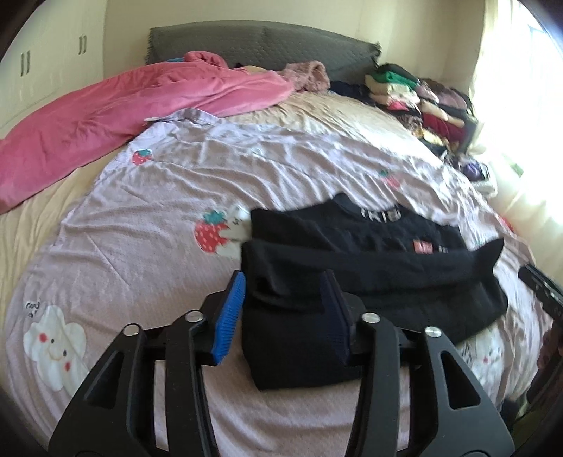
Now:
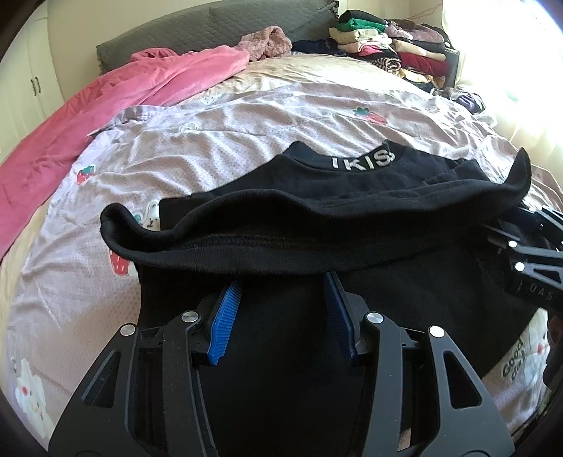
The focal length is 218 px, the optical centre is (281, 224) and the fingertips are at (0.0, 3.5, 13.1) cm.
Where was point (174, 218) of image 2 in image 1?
[268, 224]
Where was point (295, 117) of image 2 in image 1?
[337, 169]
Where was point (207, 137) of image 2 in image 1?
[273, 167]
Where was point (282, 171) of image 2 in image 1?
[331, 211]
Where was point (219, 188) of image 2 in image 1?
[288, 211]
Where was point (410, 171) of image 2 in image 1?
[409, 227]
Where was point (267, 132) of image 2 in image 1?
[317, 176]
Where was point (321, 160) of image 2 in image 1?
[355, 209]
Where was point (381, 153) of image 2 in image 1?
[392, 211]
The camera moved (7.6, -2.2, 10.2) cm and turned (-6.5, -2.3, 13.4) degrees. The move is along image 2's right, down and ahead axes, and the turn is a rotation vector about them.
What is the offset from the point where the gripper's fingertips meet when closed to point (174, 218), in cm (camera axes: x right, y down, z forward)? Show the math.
Same point in image 1: (268, 224)
Lens distortion: too large to triangulate
Depth by eye ≈ 15.8 cm
Right of the camera ≈ -8.4 cm
Down from the camera ≈ -0.5 cm
From the fingertips = (right, down, depth) − fingertips = (-8.4, -0.5, 15.8) − (0.0, 3.5, 13.1) = (-8.4, -4.0, 2.7) cm
Between the fingers? no
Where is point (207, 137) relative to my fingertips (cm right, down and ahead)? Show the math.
Same point in image 1: (273, 167)
Lens distortion: too large to triangulate
Depth by eye ≈ 27.2 cm
Right of the camera ≈ -10.1 cm
Down from the camera ≈ -12.0 cm
From the fingertips = (right, down, depth) − fingertips = (-10.1, -12.0, 27.2) − (0.0, 3.5, 13.1) = (-10.1, -15.5, 14.1) cm
Between the fingers? no
